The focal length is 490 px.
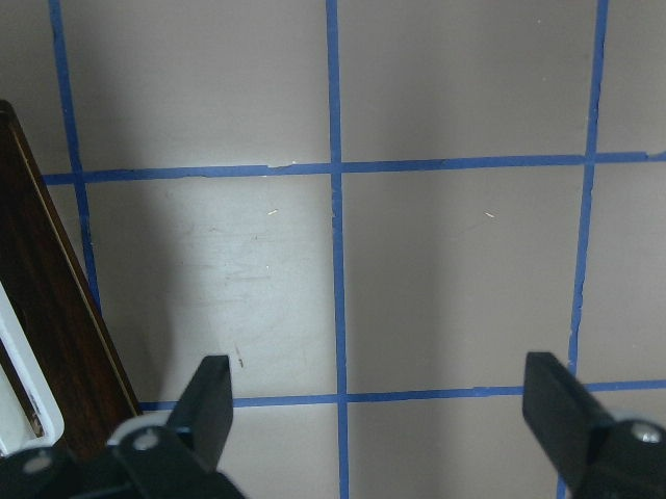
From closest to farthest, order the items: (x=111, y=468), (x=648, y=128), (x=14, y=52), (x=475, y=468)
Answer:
(x=111, y=468), (x=14, y=52), (x=648, y=128), (x=475, y=468)

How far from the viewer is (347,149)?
0.44 meters

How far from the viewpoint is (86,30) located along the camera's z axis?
0.41m

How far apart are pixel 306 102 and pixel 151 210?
175 millimetres

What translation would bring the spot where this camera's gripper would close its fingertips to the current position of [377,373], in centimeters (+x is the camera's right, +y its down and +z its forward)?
(2.5, 8.9, 33.5)

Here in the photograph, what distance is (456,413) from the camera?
19.96 inches

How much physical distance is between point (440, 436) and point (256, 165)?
0.34 m

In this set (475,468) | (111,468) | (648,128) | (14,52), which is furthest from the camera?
(475,468)

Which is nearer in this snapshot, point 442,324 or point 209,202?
point 209,202

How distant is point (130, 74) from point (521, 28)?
1.128ft

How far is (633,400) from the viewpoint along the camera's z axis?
50.9cm

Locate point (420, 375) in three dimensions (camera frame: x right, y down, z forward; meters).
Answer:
(0.081, 0.131, 0.496)

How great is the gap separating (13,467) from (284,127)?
379 mm

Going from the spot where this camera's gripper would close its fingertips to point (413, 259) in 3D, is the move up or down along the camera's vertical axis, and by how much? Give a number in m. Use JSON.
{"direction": "up", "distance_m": 0.028}

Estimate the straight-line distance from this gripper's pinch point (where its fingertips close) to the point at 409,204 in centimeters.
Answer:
31.2

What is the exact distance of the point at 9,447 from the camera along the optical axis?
1.037 ft

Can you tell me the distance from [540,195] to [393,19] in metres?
0.21

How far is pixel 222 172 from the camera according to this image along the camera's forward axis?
44.5 cm

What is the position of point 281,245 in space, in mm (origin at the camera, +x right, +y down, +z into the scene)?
(-57, -2, 462)

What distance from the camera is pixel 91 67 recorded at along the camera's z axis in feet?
1.38

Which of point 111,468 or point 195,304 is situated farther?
point 195,304

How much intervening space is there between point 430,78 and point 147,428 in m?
0.40

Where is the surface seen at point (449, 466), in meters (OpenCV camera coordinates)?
(0.116, 0.235, 0.522)

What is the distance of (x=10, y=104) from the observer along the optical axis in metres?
0.43

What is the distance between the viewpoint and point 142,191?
0.45 meters

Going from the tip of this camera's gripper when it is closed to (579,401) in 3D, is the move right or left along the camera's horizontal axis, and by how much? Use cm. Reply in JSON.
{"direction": "right", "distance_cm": 4.4}

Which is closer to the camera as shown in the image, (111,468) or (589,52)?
(111,468)
